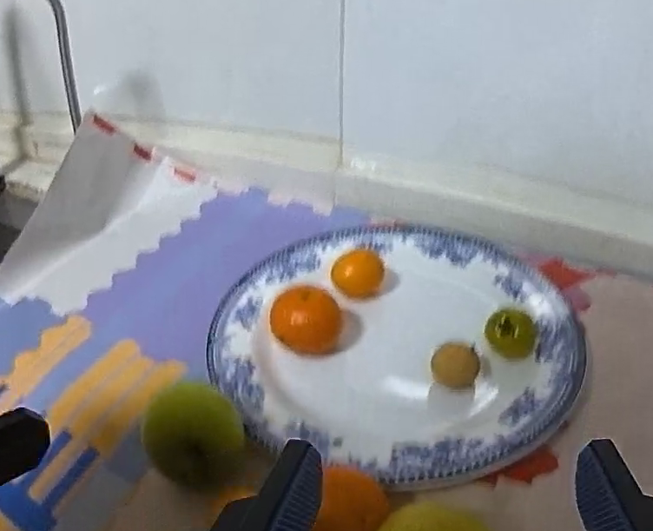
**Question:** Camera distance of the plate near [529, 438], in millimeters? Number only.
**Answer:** 227

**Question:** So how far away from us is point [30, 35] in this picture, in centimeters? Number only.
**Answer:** 56.0

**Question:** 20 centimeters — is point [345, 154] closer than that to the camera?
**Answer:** No.

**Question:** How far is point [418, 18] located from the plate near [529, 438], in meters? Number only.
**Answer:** 0.277

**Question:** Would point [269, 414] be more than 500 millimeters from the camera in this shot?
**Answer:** No.

